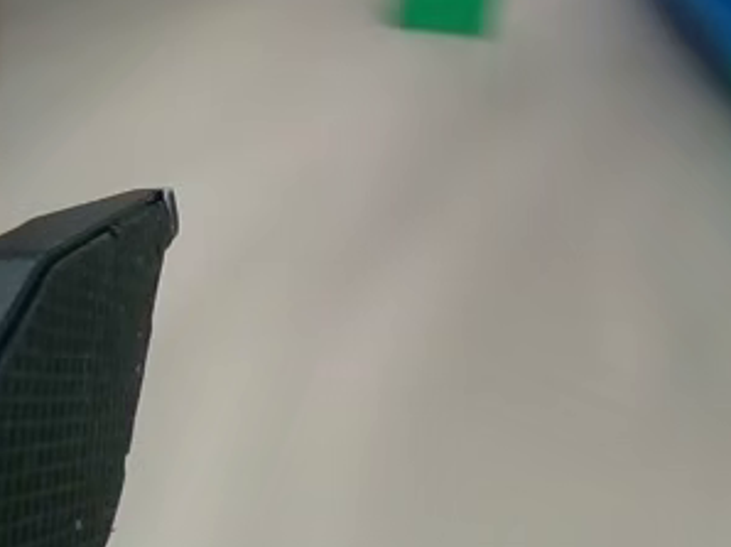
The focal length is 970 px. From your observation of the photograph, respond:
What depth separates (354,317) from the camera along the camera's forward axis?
222 millimetres

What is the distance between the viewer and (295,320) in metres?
0.221

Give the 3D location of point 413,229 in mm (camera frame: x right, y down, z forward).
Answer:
(12, -11, 240)

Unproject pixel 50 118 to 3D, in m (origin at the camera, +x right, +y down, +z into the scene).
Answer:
(-0.082, -0.041, 0.261)

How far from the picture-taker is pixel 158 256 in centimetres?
10.0

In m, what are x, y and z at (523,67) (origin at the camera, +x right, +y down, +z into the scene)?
(0.048, -0.062, 0.285)

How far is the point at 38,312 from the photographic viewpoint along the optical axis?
7.3cm

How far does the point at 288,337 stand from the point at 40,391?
14.6 centimetres

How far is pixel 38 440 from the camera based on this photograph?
0.072m

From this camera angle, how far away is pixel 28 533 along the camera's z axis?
7.1 centimetres

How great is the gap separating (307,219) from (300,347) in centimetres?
3.8

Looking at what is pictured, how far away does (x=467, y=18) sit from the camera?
11.25 inches

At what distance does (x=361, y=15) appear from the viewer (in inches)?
11.75

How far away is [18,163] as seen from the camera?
0.816ft
